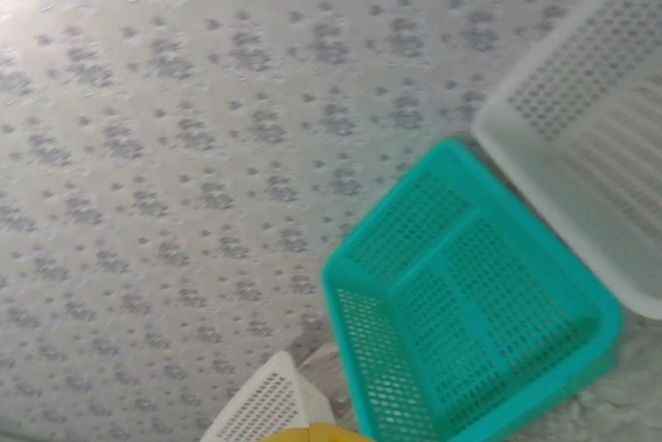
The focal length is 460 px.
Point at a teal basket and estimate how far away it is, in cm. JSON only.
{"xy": [472, 324], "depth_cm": 54.7}
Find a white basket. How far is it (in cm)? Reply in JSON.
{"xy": [578, 125], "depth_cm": 53.4}
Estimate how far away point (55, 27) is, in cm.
45.9
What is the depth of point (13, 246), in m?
0.62
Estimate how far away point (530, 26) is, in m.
0.51
